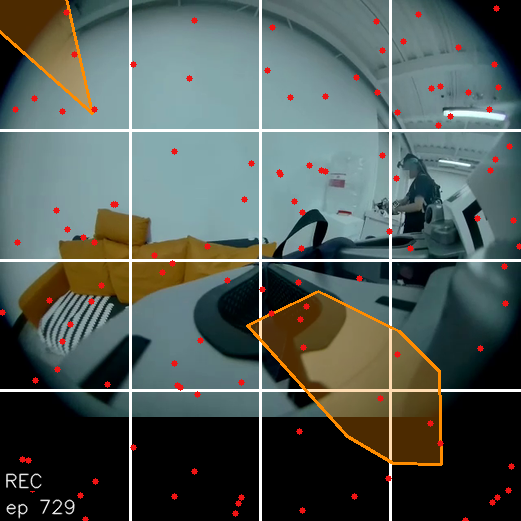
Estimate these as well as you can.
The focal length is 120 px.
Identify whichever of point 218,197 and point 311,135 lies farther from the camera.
point 311,135
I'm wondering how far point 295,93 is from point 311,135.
about 0.343 m
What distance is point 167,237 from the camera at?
about 0.641 m
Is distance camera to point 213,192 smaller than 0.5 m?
nope
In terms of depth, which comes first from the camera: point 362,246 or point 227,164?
point 362,246
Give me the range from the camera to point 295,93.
about 0.727 m
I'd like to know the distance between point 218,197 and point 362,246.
about 0.712 m
